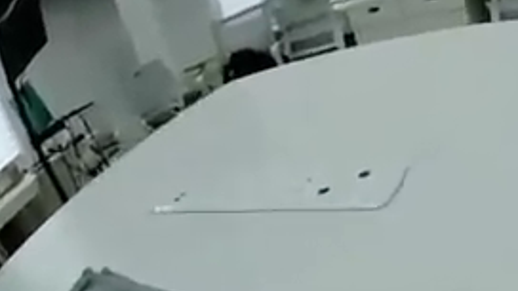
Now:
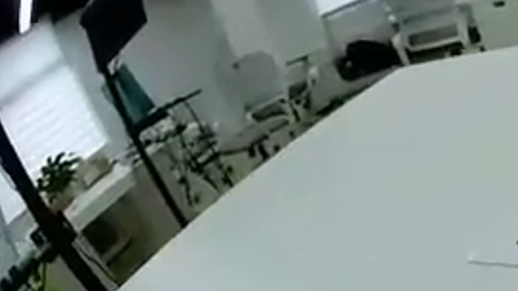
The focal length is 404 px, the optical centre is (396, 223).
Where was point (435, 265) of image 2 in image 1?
[140, 217]
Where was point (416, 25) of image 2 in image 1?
[297, 33]
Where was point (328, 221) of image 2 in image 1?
[117, 200]
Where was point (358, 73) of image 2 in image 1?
[231, 78]
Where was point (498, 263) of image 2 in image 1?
[163, 212]
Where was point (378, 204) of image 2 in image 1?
[142, 187]
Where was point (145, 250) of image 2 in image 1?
hidden
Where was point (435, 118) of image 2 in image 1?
[211, 125]
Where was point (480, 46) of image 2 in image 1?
[356, 51]
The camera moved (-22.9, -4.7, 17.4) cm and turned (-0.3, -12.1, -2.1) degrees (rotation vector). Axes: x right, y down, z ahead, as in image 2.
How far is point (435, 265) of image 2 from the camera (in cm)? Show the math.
Same point in image 1: (140, 217)
Lens distortion: too large to triangulate
Depth ≈ 27.4 cm
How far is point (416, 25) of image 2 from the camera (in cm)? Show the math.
Same point in image 1: (297, 33)
Lens distortion: too large to triangulate
Depth ≈ 242.7 cm
